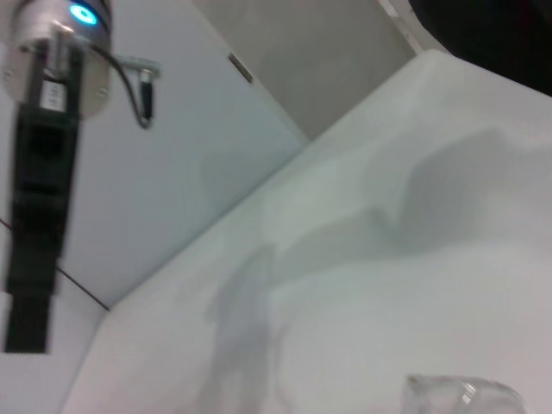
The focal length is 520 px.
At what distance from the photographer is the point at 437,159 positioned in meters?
0.434

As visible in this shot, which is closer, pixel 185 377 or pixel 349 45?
pixel 185 377

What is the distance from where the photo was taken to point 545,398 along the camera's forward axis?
0.729 ft

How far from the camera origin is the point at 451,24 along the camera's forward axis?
881mm

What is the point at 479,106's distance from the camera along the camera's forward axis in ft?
1.474

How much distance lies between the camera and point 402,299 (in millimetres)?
335

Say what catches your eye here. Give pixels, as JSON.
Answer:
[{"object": "glasses", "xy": [461, 397]}]

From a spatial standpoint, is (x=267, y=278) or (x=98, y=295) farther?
(x=98, y=295)

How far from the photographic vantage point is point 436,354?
0.282 m

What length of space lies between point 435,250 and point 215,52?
16.27 inches

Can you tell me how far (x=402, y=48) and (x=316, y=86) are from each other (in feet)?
0.929

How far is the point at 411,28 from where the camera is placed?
5.178ft

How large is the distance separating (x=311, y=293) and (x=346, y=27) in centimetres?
132.7

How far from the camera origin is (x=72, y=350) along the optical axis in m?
0.685

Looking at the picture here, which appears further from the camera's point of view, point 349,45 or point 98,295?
point 349,45

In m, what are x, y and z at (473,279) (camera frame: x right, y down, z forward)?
(0.117, 0.040, 0.304)

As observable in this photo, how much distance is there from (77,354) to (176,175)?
265mm

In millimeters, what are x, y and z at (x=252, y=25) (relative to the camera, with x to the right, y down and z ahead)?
(-52, -537, 1537)
